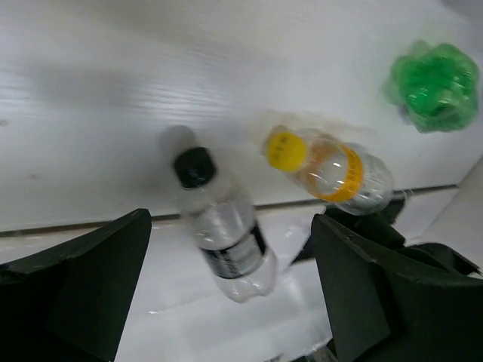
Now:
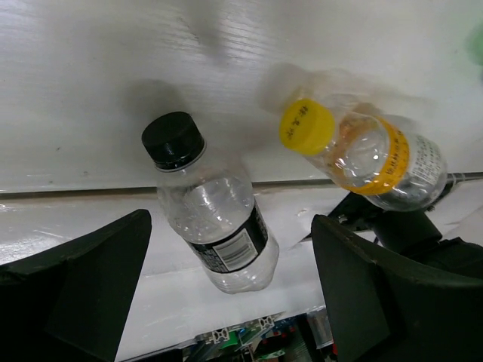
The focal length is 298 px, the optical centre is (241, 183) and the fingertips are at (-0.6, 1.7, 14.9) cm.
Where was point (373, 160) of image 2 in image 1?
[337, 172]
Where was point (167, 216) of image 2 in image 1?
[190, 226]
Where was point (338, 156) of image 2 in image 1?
[311, 171]
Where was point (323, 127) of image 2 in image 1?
[298, 150]
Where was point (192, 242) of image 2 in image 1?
[209, 249]
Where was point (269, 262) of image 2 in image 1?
[270, 272]
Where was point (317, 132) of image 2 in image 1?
[296, 152]
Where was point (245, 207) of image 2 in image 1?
[249, 219]
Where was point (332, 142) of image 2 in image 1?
[306, 161]
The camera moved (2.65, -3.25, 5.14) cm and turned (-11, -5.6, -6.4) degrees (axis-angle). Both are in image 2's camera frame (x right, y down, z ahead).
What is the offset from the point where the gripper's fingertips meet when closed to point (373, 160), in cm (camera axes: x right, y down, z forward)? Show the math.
Match in image 1: (337, 172)
Lens distortion: small
Without the rotation = (337, 172) rotated by (11, 5.6, 6.4) degrees = (377, 125)
Shift in y = 125 - 160 = -35 px
Pixels from centre = 125 - 183 = -58 px
Depth = (focal length * move down - pixels from centre * move ahead) / shift = (298 * (-3.25) - (-58) * 5.14) / (-35) = (-968.5 - (-298.12)) / (-35) = -670.38 / (-35) = 19.2 cm
Right of the camera = (x - centre x) * depth / focal length = (373 - 241) * 19.2 / 298 = 8.5 cm
Down from the camera = (y - centre y) * depth / focal length = (160 - 183) * 19.2 / 298 = -1.5 cm
From the fingertips = (right, down, depth) - fingertips = (8.5, -1.5, 19.2) - (-0.6, 1.7, 14.9) = (9.1, -3.2, 4.3) cm
Between the fingers? no
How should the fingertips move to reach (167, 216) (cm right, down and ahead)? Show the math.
Match in image 1: (190, 226)
Lens distortion: small
Without the rotation = (190, 226) rotated by (11, 5.6, 6.4) degrees = (219, 164)
Shift in x = 219 - 167 = 52 px
Pixels from centre = 219 - 241 = -22 px
Depth = (focal length * move right - pixels from centre * move ahead) / shift = (298 * 2.65 - (-22) * 5.14) / 52 = (789.7 - (-113.08)) / 52 = 902.78 / 52 = 17.4 cm
Right of the camera = (x - centre x) * depth / focal length = (167 - 241) * 17.4 / 298 = -4.3 cm
Down from the camera = (y - centre y) * depth / focal length = (216 - 183) * 17.4 / 298 = 1.9 cm
From the fingertips = (right, down, depth) - fingertips = (-4.3, 1.9, 17.4) - (-0.6, 1.7, 14.9) = (-3.7, 0.2, 2.5) cm
Between the fingers? no
